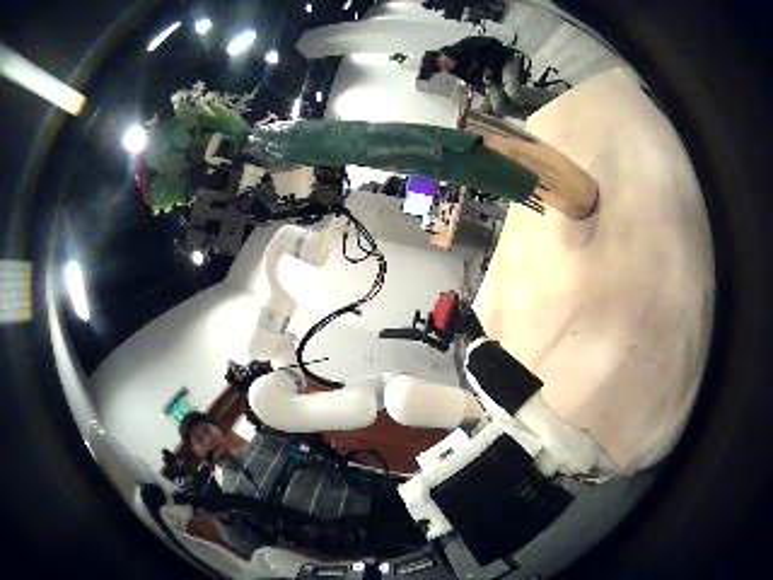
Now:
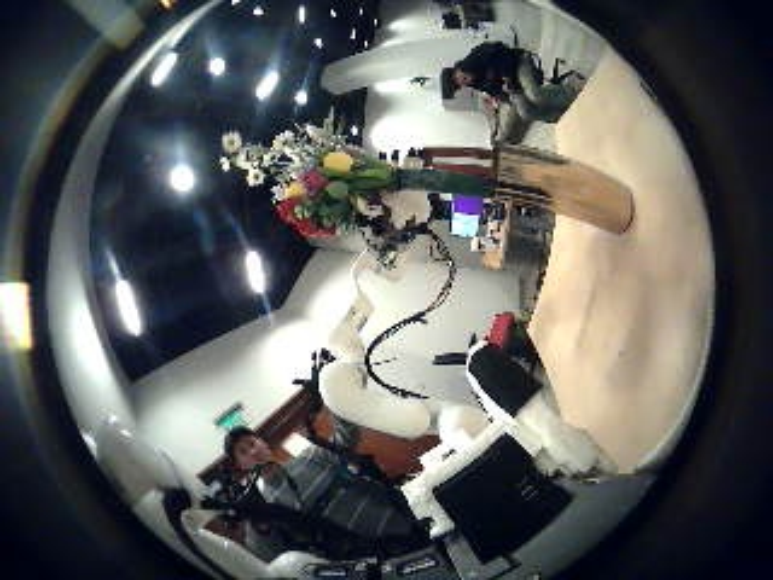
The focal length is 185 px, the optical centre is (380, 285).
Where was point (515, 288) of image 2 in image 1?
[460, 270]
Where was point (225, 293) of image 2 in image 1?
[165, 267]
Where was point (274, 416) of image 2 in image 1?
[222, 398]
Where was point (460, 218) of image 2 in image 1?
[413, 197]
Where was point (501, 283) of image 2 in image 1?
[446, 264]
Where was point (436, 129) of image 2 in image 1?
[404, 106]
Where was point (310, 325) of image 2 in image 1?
[252, 300]
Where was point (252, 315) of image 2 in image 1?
[193, 290]
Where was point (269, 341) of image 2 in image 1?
[212, 319]
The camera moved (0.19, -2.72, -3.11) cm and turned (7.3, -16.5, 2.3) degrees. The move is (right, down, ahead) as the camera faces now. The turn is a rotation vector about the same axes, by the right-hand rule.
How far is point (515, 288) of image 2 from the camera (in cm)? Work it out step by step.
Same point in image 1: (460, 270)
Lens distortion: too large to triangulate
Depth ≈ 242.4 cm
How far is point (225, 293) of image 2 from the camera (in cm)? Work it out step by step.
Same point in image 1: (165, 267)
Lens distortion: too large to triangulate
Depth ≈ 257.2 cm
